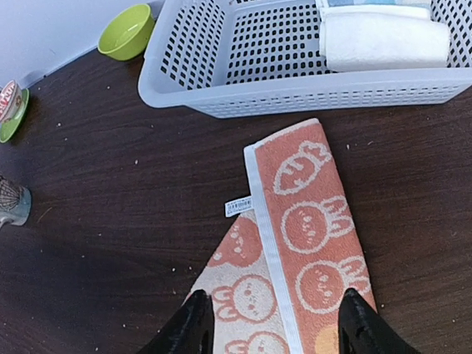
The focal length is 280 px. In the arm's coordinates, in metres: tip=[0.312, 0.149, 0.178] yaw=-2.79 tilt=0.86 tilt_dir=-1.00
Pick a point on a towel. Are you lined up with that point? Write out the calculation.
Towel: at (277, 275)
Going straight down, the gripper lands at: (320, 282)
Error right in the picture ≈ -0.040 m
Error up in the picture ≈ 0.008 m
Picture right, in the arm's axes = (cos(yaw), sin(yaw)) = (cos(-2.79), sin(-2.79)) = (-0.939, -0.344)
Picture up, in the arm's axes = (-sin(yaw), cos(yaw)) = (0.344, -0.939)
Move = error right · picture right + error up · picture up = -0.040 · (-0.939, -0.344) + 0.008 · (0.344, -0.939) = (0.040, 0.006) m
New position = tip + move = (0.312, 0.149) + (0.040, 0.006) = (0.352, 0.155) m
Distance to move = √(0.040² + 0.006²) = 0.040 m
Lined up (within 0.02 m)? 0.040 ≥ 0.02, so no
